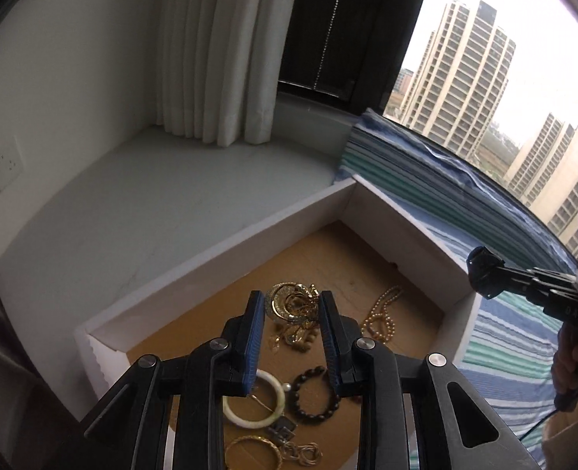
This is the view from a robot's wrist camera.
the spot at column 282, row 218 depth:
32 centimeters
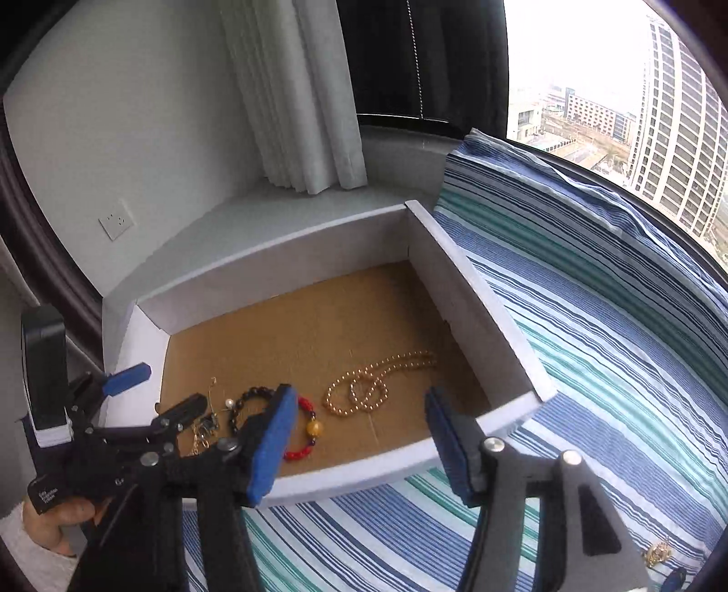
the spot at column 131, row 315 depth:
34 centimeters
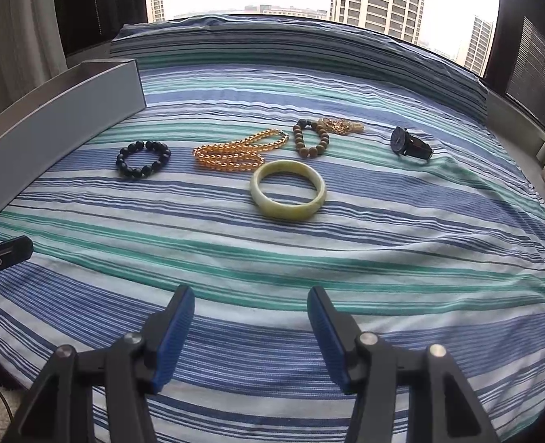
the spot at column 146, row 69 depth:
57 centimeters
